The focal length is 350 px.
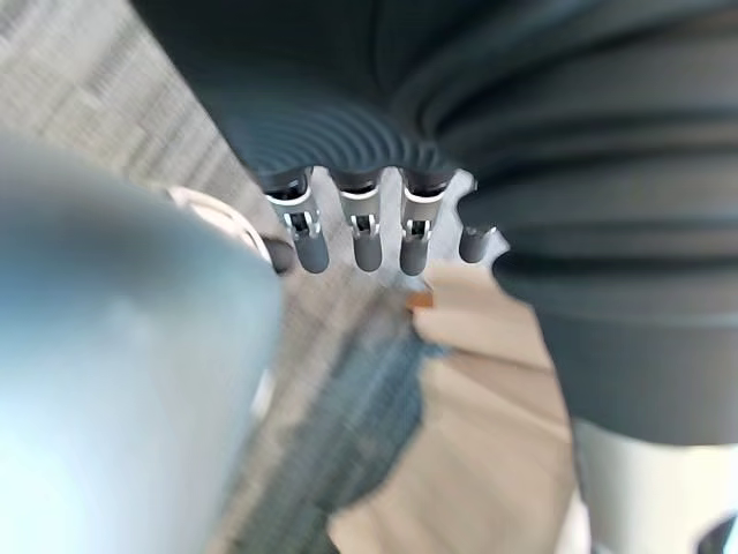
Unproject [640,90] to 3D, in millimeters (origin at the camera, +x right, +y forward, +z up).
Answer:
(33, 43, 25)

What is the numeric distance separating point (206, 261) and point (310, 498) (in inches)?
25.16

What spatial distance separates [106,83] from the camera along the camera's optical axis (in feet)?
1.651

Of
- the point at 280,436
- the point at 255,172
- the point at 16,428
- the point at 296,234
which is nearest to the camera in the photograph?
the point at 16,428

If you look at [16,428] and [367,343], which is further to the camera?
[367,343]

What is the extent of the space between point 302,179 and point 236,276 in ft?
0.151

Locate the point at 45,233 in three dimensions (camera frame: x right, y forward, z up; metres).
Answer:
(-0.085, 0.089, 0.014)

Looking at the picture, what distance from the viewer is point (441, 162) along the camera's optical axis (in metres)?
0.092

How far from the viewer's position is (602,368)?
6.1cm

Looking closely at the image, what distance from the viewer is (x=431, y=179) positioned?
0.125 m

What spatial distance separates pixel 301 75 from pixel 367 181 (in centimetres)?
7.2

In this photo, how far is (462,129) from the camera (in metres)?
0.060

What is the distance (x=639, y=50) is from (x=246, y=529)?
2.485 ft

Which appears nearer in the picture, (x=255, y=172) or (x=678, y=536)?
(x=678, y=536)

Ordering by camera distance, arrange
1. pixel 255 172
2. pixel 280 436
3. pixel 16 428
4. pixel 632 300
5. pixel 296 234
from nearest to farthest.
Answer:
pixel 632 300 < pixel 16 428 < pixel 255 172 < pixel 296 234 < pixel 280 436

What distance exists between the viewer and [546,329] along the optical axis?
68 mm

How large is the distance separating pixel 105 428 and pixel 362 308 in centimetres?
55.7

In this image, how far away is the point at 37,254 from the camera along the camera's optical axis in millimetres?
86

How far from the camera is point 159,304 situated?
0.106 meters

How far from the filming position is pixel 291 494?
2.032 feet

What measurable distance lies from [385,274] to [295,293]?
0.169 m

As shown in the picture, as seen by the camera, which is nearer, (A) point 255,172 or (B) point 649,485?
(B) point 649,485

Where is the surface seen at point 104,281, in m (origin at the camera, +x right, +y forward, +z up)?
(-0.075, 0.096, 0.002)
